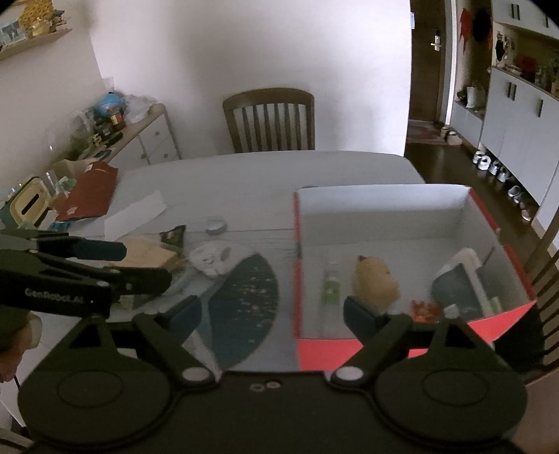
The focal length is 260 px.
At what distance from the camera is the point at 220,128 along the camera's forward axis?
129.7cm

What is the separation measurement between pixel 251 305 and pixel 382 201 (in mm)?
236

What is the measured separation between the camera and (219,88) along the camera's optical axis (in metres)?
1.135

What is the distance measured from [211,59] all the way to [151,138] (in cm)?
49.2

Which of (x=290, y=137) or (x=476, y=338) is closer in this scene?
(x=476, y=338)

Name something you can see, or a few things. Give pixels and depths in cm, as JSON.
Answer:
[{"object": "dark flat pack", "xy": [458, 286], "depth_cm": 27.2}, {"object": "dark teal fan-shaped mat", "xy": [245, 297], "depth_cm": 36.4}, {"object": "red box", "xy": [325, 353], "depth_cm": 21.9}, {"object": "yellow plush toy", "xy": [376, 279], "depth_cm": 30.3}, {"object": "small orange toy", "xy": [425, 309], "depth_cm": 28.9}, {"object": "green tube", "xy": [330, 285], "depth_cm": 35.0}]

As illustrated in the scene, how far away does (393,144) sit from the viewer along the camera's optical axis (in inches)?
49.74

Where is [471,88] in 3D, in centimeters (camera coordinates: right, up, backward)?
(204.7, 156.3, -176.2)

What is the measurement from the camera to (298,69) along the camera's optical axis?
1.044 meters

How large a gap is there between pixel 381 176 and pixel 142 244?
0.499 meters

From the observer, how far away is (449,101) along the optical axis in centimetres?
212.2

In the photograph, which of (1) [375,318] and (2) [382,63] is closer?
(1) [375,318]

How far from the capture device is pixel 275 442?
0.036 meters

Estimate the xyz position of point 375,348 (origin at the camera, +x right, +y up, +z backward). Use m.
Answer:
(0.030, -0.033, -0.069)

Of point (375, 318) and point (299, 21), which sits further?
point (299, 21)

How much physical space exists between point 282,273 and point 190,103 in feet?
3.946

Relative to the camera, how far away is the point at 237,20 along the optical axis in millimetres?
873

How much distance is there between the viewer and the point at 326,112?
3.909 ft
